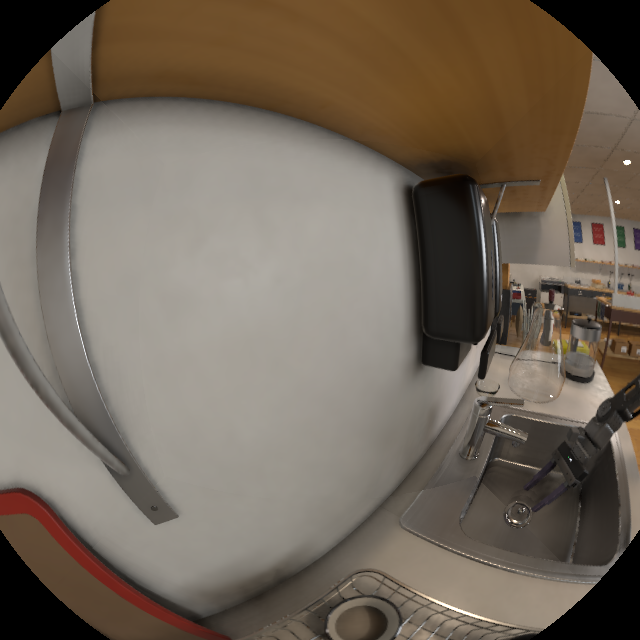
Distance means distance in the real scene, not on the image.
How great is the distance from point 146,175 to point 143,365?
0.356 feet

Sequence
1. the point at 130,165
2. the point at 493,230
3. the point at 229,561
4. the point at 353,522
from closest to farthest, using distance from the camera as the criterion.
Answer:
the point at 130,165 < the point at 229,561 < the point at 353,522 < the point at 493,230

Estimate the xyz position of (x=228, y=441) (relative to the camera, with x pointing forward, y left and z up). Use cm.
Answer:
(13.8, 6.5, -8.6)

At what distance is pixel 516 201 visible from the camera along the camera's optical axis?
1.091 feet

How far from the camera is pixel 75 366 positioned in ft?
0.228

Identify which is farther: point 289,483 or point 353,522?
point 353,522

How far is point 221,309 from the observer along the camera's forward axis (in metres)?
0.131

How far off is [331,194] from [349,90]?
0.305 feet

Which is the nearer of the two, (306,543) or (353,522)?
(306,543)

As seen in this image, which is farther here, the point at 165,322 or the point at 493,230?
the point at 493,230

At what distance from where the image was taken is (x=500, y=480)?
40.3cm

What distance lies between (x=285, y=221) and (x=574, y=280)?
622.2 centimetres

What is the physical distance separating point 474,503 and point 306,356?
64.9 centimetres

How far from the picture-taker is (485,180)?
26.1 centimetres

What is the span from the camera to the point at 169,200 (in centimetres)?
9.9

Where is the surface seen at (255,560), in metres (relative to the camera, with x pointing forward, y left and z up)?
(0.155, 0.075, -0.280)

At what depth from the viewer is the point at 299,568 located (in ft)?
0.678

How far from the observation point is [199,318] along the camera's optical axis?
0.122 meters

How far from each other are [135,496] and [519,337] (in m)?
1.581

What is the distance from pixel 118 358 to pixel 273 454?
137mm

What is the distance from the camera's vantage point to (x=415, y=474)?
38.5 cm

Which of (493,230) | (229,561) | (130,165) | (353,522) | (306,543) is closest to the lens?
(130,165)

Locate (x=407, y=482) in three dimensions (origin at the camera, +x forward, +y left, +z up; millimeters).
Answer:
(369, -181, -335)
